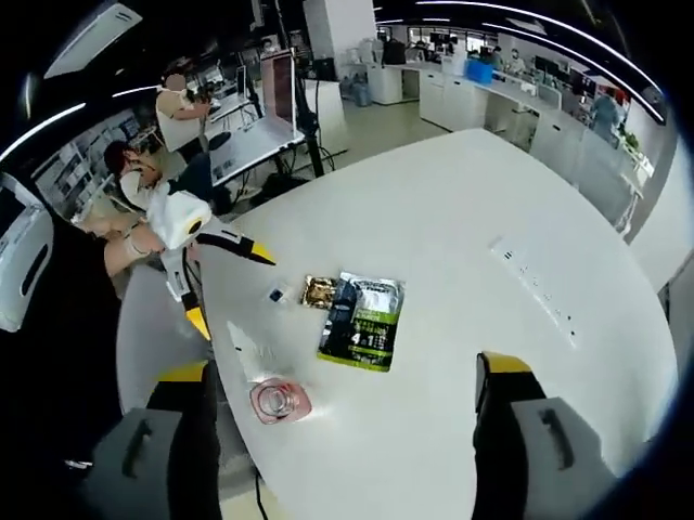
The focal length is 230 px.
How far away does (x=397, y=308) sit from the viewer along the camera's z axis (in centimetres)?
36.0

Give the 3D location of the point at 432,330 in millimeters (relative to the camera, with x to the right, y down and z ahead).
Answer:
(137, 113, 329)

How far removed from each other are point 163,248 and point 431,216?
0.506 meters

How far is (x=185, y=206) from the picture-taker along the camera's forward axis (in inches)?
8.58

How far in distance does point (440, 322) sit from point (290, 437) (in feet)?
0.969

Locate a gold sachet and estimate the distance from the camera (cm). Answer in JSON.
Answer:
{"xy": [318, 289], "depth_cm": 40.3}

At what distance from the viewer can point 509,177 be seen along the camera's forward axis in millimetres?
533

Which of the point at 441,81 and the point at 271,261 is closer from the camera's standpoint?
the point at 271,261

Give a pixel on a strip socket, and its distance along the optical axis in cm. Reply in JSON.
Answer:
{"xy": [532, 284], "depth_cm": 33.5}

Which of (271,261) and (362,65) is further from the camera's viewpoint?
(362,65)

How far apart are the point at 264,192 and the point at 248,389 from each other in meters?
1.688

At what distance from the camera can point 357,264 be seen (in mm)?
425

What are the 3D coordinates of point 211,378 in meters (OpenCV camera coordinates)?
(-0.063, 0.057, 0.084)

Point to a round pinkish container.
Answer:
(280,400)

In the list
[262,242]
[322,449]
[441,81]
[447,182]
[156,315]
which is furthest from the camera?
[441,81]

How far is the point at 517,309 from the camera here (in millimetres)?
316

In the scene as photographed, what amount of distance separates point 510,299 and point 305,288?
1.242 ft

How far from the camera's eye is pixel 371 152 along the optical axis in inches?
79.47

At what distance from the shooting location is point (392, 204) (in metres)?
0.512

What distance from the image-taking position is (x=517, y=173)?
542 millimetres
